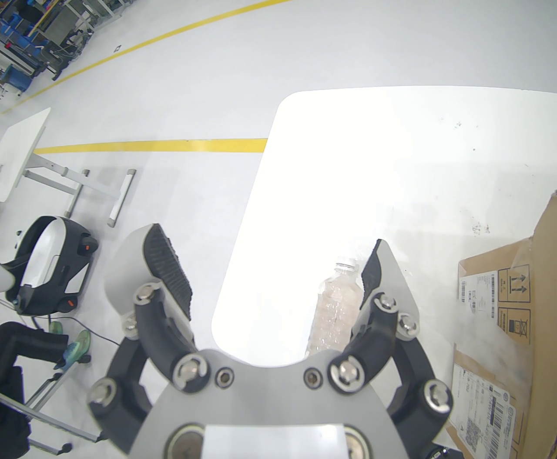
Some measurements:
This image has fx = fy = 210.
depth reading for the point at [55, 340]: 1196 mm
depth of the point at [200, 215]: 1255 mm
the point at [333, 99] observed depth: 450 mm
the point at [88, 190]/the point at [473, 125] farther from lens: The point at [88, 190]
sensor-to-point at [98, 168] distance: 1800 mm
depth reading for the point at [493, 169]: 314 mm
